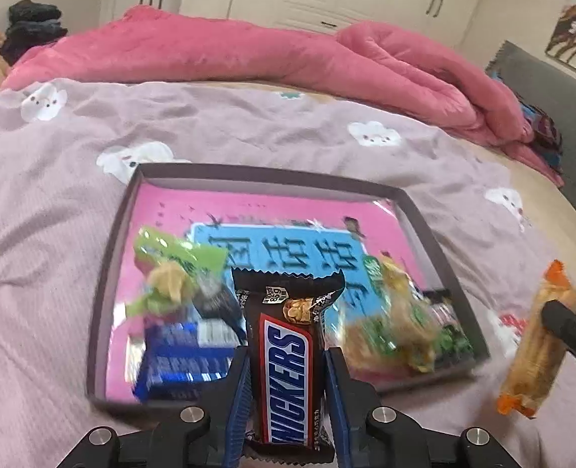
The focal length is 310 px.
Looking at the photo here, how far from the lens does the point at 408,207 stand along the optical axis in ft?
1.138

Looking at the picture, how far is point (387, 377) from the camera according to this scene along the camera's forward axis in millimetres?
190

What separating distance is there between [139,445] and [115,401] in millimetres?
92

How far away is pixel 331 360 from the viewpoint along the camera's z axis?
0.321 feet

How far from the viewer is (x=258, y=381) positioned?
0.321 ft

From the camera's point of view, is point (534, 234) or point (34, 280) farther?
point (534, 234)

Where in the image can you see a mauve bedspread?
(7, 213)

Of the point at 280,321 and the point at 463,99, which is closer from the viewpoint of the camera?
the point at 280,321

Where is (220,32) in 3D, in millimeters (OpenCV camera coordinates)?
(-164, -500, 632)

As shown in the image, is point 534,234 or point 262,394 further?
point 534,234

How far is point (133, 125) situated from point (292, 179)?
0.223 meters

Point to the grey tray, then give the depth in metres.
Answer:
(429, 239), 0.311 metres

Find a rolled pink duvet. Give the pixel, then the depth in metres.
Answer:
(278, 58), 0.632 metres

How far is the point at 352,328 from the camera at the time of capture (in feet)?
0.660

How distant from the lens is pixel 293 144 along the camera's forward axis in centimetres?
40.8

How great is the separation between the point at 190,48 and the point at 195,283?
590 millimetres

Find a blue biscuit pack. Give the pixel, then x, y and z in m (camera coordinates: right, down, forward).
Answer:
(183, 359), at (-0.058, 0.067, 0.153)

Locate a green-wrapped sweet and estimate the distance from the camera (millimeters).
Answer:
[168,279], 195 millimeters

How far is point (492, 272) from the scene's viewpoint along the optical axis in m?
0.334

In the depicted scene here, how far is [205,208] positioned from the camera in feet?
0.956

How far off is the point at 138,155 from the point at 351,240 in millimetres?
260

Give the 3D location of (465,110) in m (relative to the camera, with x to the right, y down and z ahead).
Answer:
(0.534, -0.399, 0.785)
